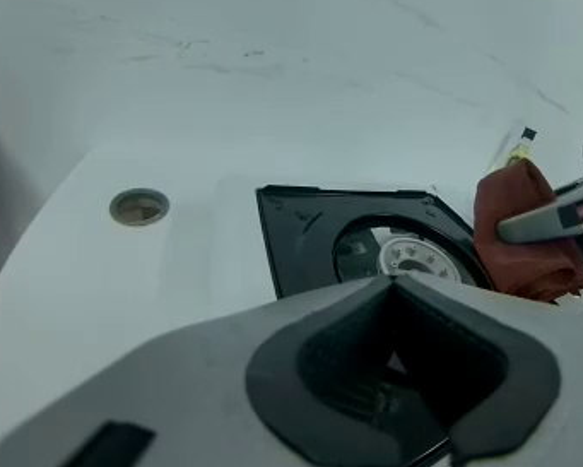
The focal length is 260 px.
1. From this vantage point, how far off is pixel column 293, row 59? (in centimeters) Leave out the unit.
31.2
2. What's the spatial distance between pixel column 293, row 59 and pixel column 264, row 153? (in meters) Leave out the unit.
0.150
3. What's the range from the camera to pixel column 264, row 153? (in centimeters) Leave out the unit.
40.4
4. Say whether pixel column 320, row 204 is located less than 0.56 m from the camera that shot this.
Yes
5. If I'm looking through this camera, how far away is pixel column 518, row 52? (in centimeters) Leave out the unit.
31.3
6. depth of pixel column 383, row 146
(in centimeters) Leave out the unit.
43.0
